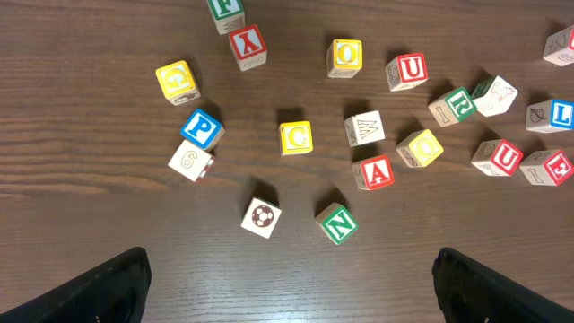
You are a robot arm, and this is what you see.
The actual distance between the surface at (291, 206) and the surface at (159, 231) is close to 5.4 in.
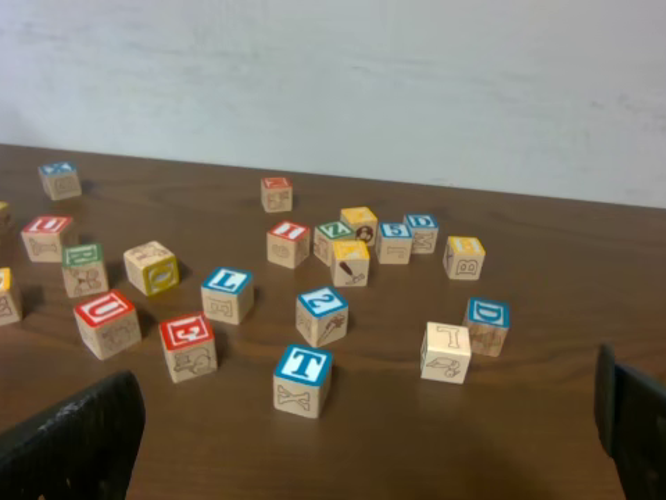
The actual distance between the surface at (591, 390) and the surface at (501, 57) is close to 15.7 in.
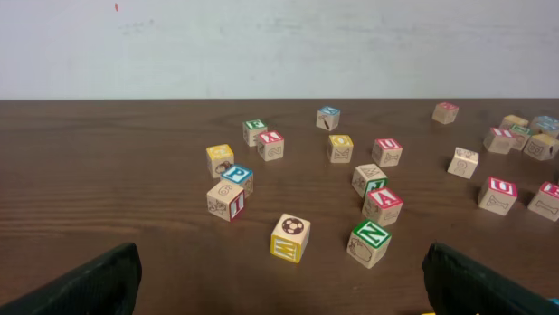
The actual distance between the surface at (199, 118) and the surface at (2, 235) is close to 12.2 in.
